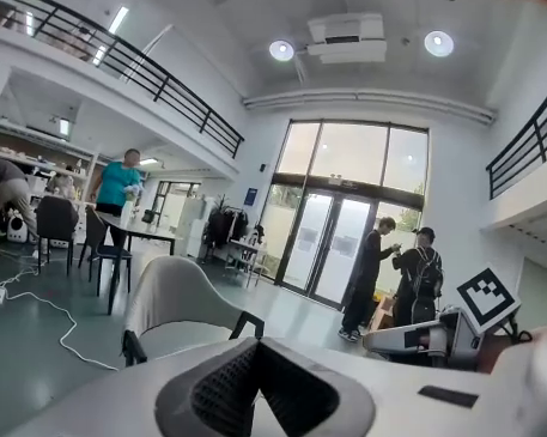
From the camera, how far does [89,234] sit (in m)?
1.184

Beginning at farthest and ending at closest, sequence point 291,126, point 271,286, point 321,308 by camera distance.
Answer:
point 291,126 > point 271,286 > point 321,308

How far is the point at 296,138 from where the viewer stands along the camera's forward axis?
15.325ft

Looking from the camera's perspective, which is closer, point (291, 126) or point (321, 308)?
point (321, 308)

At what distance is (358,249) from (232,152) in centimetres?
394.7

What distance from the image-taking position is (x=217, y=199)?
180.67 inches

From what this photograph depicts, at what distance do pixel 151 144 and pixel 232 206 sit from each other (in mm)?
2520

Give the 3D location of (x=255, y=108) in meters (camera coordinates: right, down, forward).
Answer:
(-0.465, -3.219, 5.000)

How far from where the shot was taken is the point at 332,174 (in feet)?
13.244

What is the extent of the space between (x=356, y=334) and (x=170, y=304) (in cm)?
248.4

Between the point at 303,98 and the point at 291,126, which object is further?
the point at 291,126

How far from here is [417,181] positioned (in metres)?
3.304

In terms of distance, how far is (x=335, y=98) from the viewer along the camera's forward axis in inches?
151.95

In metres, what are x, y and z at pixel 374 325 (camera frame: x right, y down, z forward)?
(1.728, 1.701, 2.509)

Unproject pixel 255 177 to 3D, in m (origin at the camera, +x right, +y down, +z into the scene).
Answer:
(-0.439, -1.029, 4.555)

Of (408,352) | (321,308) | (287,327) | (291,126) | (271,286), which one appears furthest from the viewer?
(291,126)

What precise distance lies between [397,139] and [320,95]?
6.595ft

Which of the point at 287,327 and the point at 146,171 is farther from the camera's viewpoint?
the point at 146,171

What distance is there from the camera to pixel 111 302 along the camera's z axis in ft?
3.325

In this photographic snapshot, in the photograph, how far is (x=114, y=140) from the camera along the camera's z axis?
3530 millimetres

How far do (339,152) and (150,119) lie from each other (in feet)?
12.900

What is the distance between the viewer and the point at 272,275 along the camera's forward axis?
3.976 metres

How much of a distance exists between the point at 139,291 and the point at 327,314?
3211 millimetres
